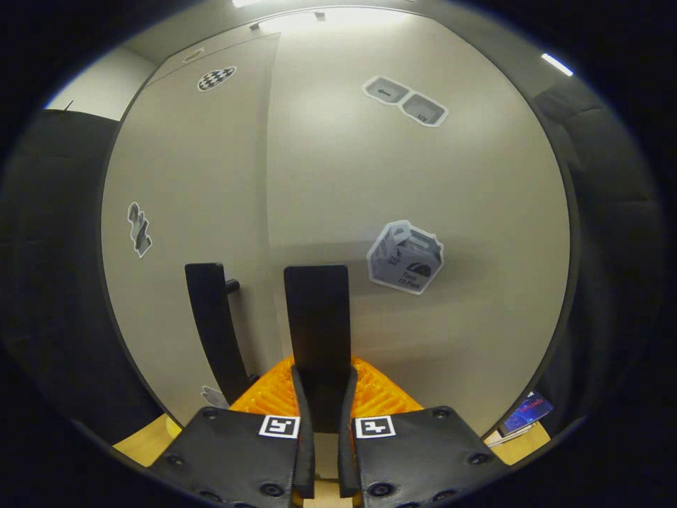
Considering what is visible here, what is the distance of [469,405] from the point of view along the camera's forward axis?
134 mm

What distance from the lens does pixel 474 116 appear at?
119 mm

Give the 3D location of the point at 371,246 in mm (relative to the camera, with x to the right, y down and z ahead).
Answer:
(20, -5, 134)

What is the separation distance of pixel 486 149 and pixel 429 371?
188mm

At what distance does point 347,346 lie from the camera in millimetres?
107

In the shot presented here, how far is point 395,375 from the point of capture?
13.8 cm

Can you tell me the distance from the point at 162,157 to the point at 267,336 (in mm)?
213

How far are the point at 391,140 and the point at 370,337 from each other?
0.145 meters

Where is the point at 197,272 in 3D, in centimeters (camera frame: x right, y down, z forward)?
(-8.1, 1.2, 11.1)

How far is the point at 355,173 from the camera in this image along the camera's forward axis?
0.130 metres

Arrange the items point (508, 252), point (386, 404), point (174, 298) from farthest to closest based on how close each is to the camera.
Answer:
point (174, 298), point (508, 252), point (386, 404)

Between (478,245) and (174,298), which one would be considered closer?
(478,245)

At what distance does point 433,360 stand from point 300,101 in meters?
0.233

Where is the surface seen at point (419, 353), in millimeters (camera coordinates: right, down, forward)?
(57, 77, 136)

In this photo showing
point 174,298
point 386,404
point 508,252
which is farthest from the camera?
point 174,298

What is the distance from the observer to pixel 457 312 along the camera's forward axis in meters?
0.131

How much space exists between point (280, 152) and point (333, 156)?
0.036 metres

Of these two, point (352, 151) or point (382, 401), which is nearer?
point (382, 401)

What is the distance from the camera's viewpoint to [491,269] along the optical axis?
0.126 m

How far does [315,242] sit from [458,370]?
153 mm

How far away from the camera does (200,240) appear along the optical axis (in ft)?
0.502

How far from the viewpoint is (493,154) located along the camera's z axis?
4.74 inches
